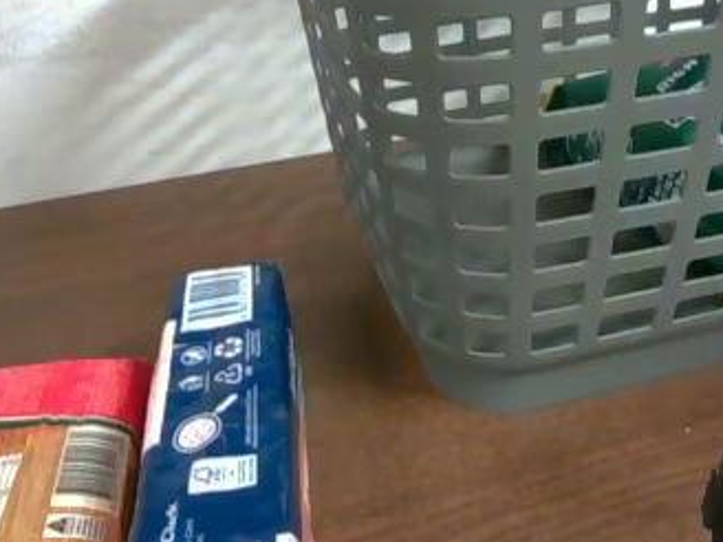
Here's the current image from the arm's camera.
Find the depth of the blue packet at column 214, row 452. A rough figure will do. 10 inches
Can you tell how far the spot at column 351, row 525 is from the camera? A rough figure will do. 12 inches
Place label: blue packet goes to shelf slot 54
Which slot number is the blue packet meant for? Slot 54
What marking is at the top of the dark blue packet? A barcode
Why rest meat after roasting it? Resting lets the juices settle so the meat stays moist when it is cut.
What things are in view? A grey plastic basket with green items inside, a dark blue packet, and a red and brown packet on a brown wooden surface.
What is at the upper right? It is a grey plastic basket with holes in its sides.
